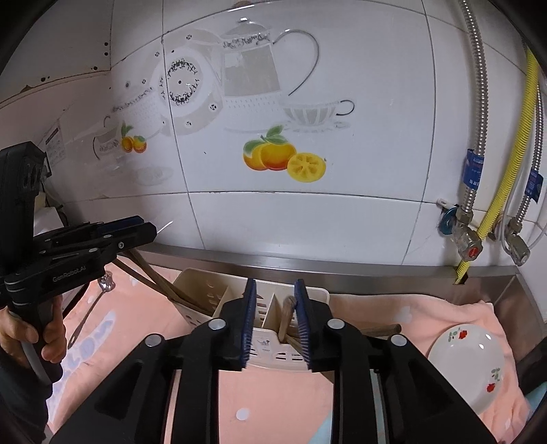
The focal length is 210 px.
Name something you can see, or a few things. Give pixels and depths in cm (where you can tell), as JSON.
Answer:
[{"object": "steel ledge", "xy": [342, 264], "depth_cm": 29.9}, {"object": "yellow hose", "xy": [492, 208]}, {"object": "cream slotted utensil holder", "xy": [267, 311], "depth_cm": 26.6}, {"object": "metal spoon", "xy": [105, 288], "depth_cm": 41.3}]

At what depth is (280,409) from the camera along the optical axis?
0.220 metres

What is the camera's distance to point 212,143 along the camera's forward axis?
244 millimetres

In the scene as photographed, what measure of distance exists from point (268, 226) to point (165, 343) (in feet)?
0.798

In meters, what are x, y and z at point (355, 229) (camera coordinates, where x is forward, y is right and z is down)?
(0.267, 0.110, -0.005)

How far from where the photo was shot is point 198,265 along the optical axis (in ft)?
1.118

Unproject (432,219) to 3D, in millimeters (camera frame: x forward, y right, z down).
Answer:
(227, 218, -18)

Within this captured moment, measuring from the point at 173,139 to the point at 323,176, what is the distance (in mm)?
208

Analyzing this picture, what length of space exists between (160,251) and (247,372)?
265 mm

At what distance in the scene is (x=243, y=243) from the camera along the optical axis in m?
0.327

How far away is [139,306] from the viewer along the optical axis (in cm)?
38.1

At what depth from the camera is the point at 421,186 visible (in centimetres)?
20.9

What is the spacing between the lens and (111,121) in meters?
0.244

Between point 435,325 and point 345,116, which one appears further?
point 435,325

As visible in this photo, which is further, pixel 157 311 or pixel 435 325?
pixel 157 311

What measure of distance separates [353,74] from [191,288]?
0.337 meters

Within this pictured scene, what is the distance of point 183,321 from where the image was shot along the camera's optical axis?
35.6 cm

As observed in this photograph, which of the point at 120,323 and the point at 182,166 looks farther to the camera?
the point at 120,323
